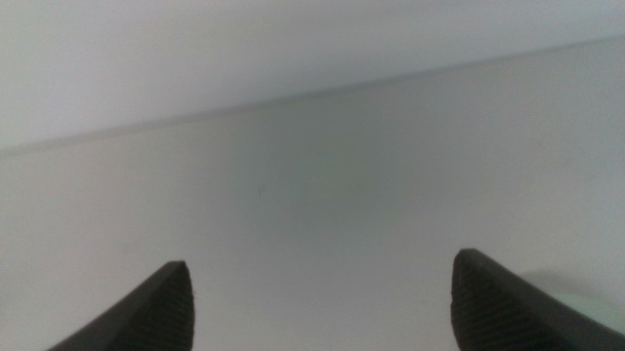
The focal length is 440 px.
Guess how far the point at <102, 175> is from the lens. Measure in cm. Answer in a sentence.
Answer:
The point at <102, 175> has a depth from the camera of 51.7 cm.
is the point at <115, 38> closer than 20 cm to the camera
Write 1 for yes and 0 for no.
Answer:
0
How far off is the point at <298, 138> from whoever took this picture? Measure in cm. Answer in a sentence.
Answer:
In this image, the depth of the point at <298, 138> is roughly 54.8 cm.
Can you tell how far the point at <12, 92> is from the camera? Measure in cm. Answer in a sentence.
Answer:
The z-distance from the camera to the point at <12, 92> is 49.0 cm.
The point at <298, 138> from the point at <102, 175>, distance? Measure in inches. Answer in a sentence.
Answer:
The actual distance between the point at <298, 138> and the point at <102, 175> is close to 9.2 in.
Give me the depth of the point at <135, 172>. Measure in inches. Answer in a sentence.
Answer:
The depth of the point at <135, 172> is 20.5 in.
